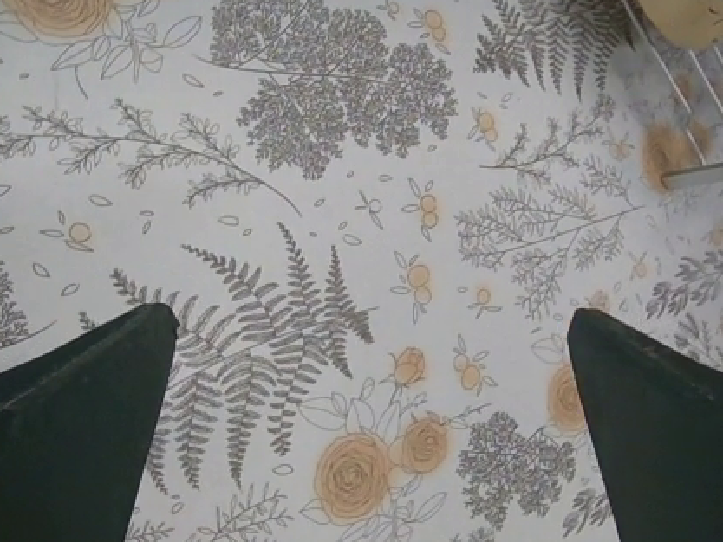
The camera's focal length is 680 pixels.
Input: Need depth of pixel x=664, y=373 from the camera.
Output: approximately 10.3cm
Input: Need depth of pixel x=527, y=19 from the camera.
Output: approximately 37.7cm
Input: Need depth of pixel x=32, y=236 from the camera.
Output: approximately 24.6cm
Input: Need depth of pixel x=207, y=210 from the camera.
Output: approximately 28.0cm
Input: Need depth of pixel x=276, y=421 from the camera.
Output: approximately 29.4cm
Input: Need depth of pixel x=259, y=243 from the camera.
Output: approximately 29.2cm
